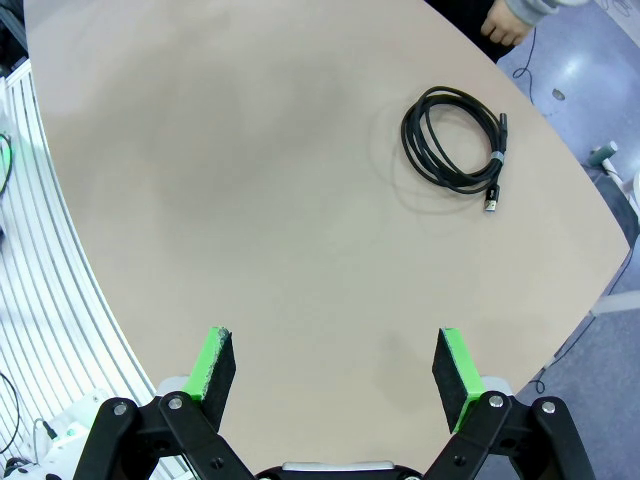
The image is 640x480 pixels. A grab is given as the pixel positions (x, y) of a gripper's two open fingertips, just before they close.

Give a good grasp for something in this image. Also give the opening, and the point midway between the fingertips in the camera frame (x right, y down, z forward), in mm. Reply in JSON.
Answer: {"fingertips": [[396, 159], [446, 143]], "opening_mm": 69, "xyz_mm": [116, -110, 393]}

